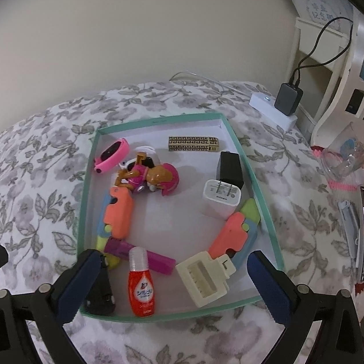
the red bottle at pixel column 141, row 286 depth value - 14.7 cm.
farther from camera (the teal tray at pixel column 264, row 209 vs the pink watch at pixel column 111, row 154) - The pink watch.
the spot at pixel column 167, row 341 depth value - 13.5 cm.
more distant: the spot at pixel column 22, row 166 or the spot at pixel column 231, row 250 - The spot at pixel column 22, row 166.
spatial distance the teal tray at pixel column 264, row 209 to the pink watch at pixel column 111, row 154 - 23.4 cm.
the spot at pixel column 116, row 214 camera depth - 20.1 cm.
